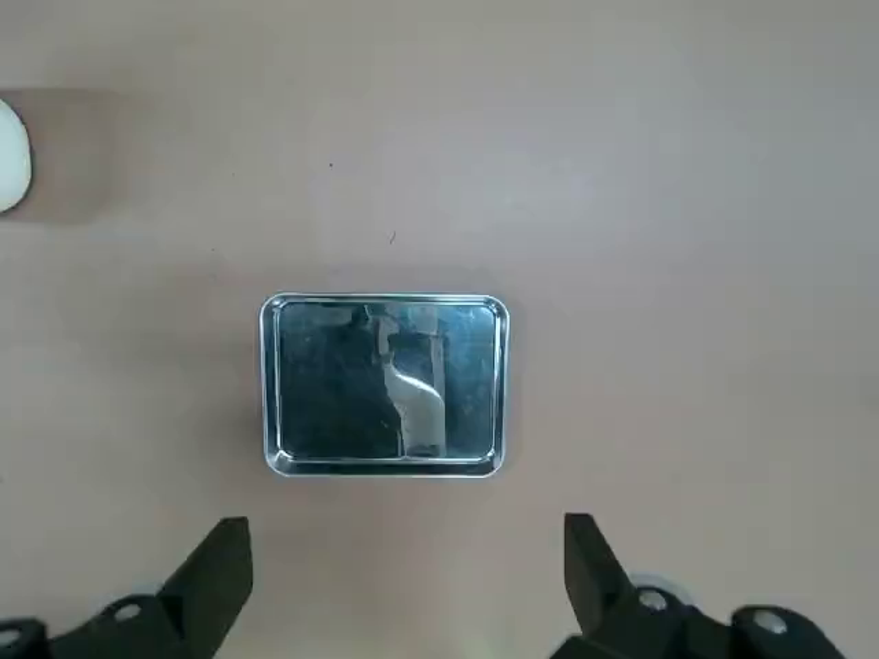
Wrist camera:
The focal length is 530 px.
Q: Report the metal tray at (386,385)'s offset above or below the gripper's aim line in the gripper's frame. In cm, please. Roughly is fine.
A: down: 5cm
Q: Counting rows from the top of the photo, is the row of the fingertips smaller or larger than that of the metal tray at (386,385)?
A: larger
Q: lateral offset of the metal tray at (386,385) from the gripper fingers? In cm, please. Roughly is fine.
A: left: 5cm
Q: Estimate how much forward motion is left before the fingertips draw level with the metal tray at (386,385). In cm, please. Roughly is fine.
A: ~43cm
